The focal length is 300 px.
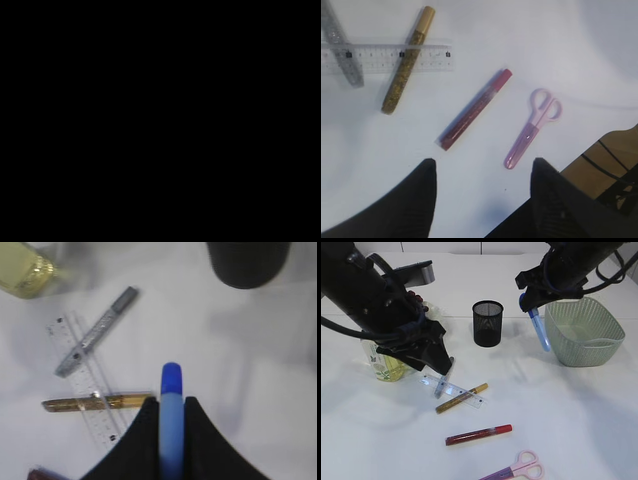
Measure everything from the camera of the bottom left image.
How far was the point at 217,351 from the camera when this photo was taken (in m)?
0.32

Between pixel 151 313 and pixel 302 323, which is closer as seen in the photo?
pixel 302 323

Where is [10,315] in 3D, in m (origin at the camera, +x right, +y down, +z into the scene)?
(-0.193, -0.060, 0.409)

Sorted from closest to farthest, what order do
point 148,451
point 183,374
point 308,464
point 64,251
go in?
point 148,451, point 308,464, point 183,374, point 64,251

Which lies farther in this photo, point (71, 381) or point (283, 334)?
point (71, 381)

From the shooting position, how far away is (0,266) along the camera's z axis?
0.34m

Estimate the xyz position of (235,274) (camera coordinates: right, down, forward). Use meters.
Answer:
(0.074, -0.083, 0.288)

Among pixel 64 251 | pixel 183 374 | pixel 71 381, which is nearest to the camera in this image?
pixel 183 374

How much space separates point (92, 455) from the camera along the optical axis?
343 mm

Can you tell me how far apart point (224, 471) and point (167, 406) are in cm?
2.7

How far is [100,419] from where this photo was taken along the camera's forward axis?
0.34m

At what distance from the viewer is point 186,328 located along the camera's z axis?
0.33m

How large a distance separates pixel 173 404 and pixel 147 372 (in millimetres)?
245

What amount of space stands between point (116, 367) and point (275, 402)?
172mm

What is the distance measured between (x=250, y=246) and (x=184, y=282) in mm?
116

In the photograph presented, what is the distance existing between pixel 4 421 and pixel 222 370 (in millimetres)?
269

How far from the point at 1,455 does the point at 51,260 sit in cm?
24.9

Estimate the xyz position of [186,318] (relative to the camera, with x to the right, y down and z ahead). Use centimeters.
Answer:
(3.1, -4.7, 33.2)

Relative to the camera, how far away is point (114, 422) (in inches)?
13.02

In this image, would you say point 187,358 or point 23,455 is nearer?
point 187,358

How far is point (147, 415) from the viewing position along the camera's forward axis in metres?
0.10

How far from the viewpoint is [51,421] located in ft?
1.20

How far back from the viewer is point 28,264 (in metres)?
0.37
